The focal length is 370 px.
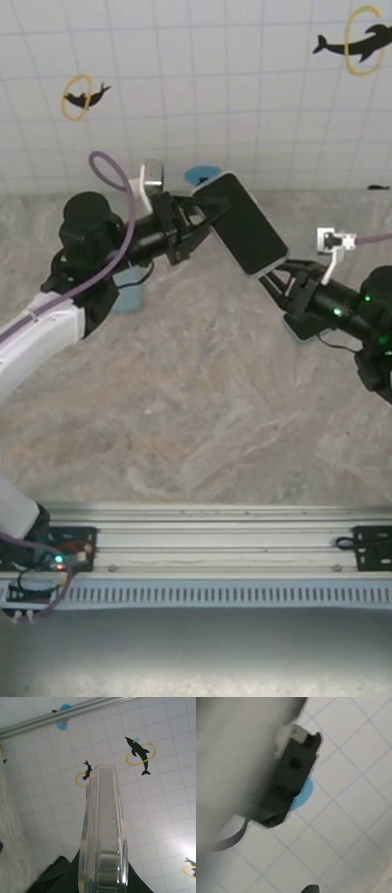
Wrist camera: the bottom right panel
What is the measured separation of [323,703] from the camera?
0.767 meters

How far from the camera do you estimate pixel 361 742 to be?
2.595 feet

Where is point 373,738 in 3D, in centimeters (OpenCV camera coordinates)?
(17.2, -12.3, 79.5)

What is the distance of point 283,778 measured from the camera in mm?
200

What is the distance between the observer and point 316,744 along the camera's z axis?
0.218 m

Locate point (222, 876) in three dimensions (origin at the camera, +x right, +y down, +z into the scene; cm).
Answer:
(-13.2, 15.3, 76.2)

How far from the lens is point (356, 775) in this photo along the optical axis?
2.608ft

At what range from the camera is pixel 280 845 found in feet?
2.552

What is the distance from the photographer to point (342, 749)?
784 mm

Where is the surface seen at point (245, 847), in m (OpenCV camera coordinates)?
(-0.090, 0.101, 0.766)

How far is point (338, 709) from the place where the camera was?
0.775m

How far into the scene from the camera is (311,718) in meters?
0.765
